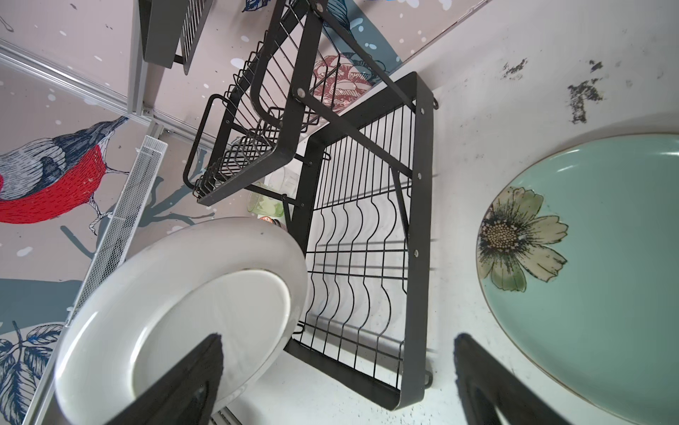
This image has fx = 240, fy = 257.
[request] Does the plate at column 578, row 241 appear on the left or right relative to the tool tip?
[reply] That's right.
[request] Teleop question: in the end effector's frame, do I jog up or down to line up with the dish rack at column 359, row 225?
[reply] For pointing at the dish rack at column 359, row 225, the required vertical shift in gripper coordinates is down.
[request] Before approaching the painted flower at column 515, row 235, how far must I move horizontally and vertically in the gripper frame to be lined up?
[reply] It's 18.5 centimetres to the right and 4.6 centimetres down.
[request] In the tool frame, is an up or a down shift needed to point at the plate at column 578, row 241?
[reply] In the gripper's frame, the vertical direction toward the plate at column 578, row 241 is down.
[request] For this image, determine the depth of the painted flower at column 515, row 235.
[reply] Roughly 24.6 centimetres.
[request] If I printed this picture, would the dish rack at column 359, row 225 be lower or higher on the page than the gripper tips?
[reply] In the picture, the dish rack at column 359, row 225 appears higher than the gripper tips.
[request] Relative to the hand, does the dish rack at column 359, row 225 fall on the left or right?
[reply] My answer: right.
